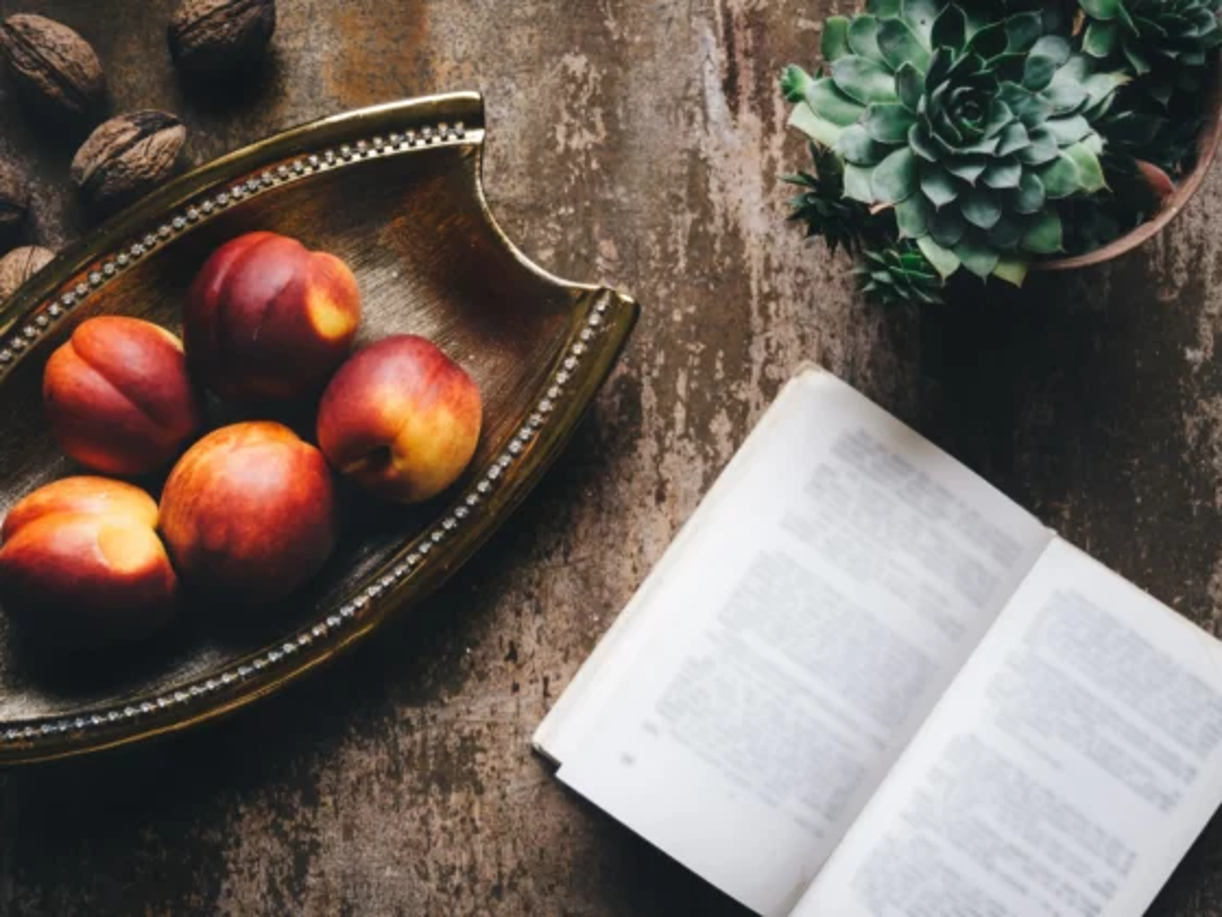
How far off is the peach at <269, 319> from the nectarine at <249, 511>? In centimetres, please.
6 centimetres

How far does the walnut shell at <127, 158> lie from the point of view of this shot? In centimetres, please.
63 centimetres

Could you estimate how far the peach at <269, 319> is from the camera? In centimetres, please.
58 centimetres

